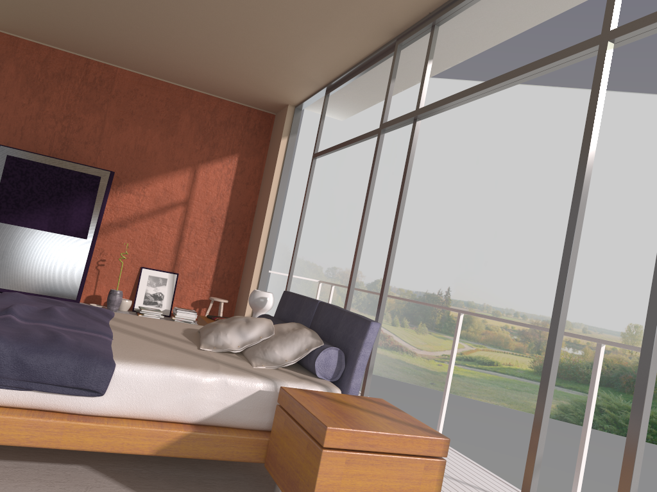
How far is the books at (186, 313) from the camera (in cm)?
686.6
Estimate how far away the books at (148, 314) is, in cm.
675.2
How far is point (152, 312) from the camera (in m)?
6.728
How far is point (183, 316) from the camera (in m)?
6.851
